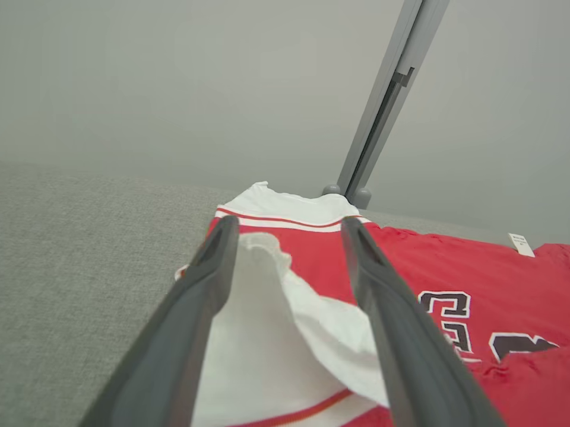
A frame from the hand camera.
Operator: camera to pixel x=177, y=64 distance pls
Report lengths in centimetres.
Robot: 48.5 centimeters
Operator: If I'm looking through this camera, how far away is pixel x=111, y=268 in centimetres?
Robot: 20.8 centimeters
Operator: Which sits further from the lens, pixel x=167, y=381 or pixel x=305, y=131?
Robot: Pixel x=305, y=131
Operator: Distance from camera to pixel x=41, y=73: does it exceed 20 centimeters? Return a boolean.
Robot: True
Operator: distance pixel x=111, y=268 and pixel x=92, y=103
Report lengths in centimetres.
Robot: 44.4 centimeters
Operator: What distance separates pixel x=177, y=64 from pixel x=41, y=73 in centimetres?
Robot: 22.7 centimeters
Operator: I need to know if pixel x=92, y=103 is closer than 40 centimeters to the camera. Return a boolean.
Robot: False
